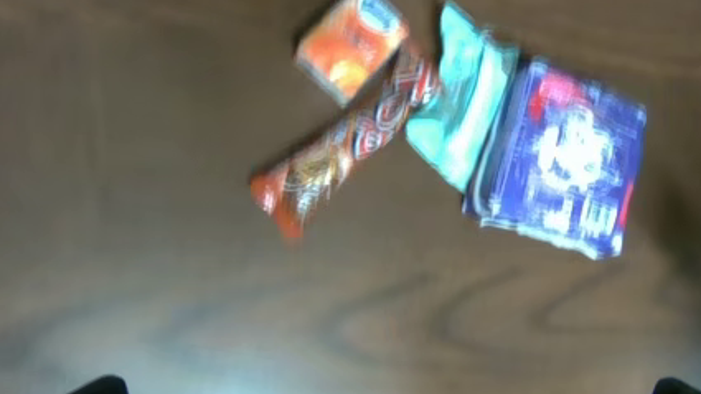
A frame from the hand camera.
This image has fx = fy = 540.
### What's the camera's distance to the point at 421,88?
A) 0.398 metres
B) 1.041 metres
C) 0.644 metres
A

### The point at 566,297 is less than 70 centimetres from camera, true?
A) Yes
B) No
A

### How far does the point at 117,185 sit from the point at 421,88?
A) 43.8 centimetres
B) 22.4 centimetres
B

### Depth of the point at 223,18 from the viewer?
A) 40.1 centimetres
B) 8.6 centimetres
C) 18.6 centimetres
A

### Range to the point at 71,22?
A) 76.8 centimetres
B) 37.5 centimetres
B

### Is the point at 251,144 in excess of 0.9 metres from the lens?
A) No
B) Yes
A

